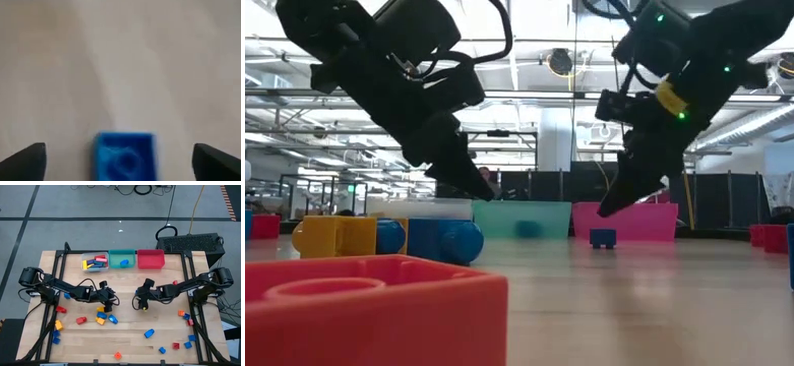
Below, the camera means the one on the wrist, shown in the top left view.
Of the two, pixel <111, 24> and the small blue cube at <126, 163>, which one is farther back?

Pixel <111, 24>

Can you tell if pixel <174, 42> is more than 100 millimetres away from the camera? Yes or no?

Yes

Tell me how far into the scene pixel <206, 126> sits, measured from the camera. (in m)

About 0.182 metres

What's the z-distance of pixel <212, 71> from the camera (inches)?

About 8.0 inches

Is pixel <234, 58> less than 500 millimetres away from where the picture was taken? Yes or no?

Yes

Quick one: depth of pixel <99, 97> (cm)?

About 16.6 centimetres

